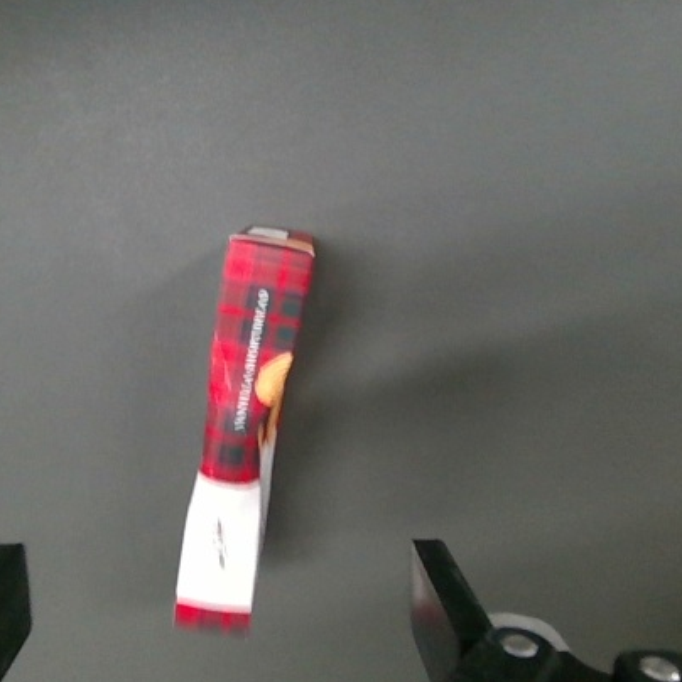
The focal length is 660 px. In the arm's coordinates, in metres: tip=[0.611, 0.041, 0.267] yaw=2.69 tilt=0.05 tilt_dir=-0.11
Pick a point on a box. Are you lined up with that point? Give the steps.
Box: pixel (255, 412)
Where the gripper would land: (251, 385)
Offset right in the image ≈ 0.002 m
Offset up in the image ≈ -0.013 m
Image right, in the arm's axes = (cos(yaw), sin(yaw)) = (cos(2.69), sin(2.69)) = (-0.900, 0.436)
Image up, in the arm's axes = (-sin(yaw), cos(yaw)) = (-0.436, -0.900)
Move = offset right · image right + offset up · image up = 0.002 · (-0.900, 0.436) + (-0.013) · (-0.436, -0.900) = (0.004, 0.013) m
New position = tip + move = (0.611, 0.041) + (0.004, 0.013) = (0.615, 0.054) m
Length of the move = √(0.004² + 0.013²) = 0.014 m
Lined up (within 0.02 m)? 0.014 < 0.02, so yes
